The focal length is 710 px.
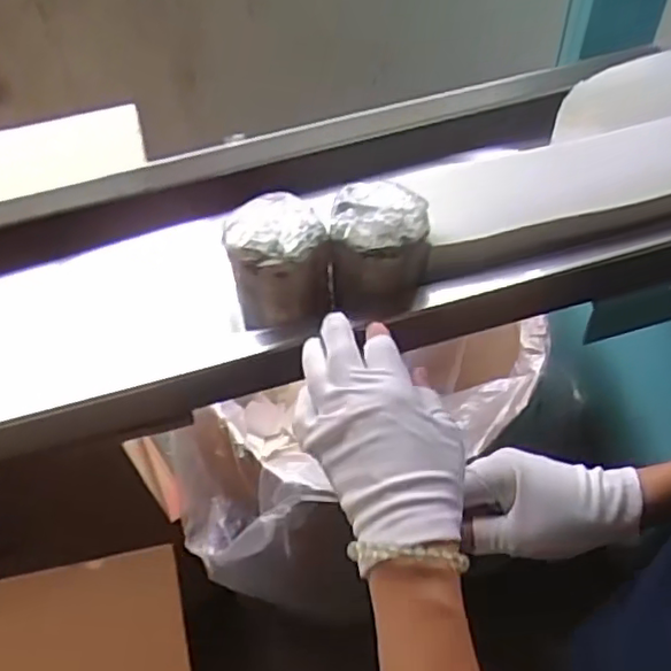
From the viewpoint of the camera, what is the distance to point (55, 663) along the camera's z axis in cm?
55.4

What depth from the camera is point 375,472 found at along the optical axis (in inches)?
15.95

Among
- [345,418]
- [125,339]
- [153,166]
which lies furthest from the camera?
[125,339]

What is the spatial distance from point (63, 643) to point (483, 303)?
443 mm

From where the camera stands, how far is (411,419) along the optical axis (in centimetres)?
41.8

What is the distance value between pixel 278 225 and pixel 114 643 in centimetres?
36.4

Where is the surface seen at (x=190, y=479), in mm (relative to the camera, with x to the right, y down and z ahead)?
(-217, 215, 1063)

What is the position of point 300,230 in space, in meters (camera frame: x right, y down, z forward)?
(-0.030, -0.090, 0.607)

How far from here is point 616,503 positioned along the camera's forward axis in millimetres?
452

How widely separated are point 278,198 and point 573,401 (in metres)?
0.741

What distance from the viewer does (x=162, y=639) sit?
1.833 feet

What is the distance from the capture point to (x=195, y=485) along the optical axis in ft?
3.504

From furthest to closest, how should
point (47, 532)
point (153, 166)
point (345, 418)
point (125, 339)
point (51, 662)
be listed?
point (47, 532)
point (125, 339)
point (153, 166)
point (51, 662)
point (345, 418)

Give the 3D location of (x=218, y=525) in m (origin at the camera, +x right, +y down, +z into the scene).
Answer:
(-0.167, 0.272, 1.020)

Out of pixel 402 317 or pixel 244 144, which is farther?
pixel 244 144

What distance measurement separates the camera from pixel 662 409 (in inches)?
40.08

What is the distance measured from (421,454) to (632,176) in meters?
0.484

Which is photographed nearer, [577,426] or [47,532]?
[47,532]

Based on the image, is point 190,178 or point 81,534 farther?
point 81,534

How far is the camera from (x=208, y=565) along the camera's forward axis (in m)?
0.960

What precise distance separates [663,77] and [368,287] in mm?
414

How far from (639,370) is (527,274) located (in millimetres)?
464

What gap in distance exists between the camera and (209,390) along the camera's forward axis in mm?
611
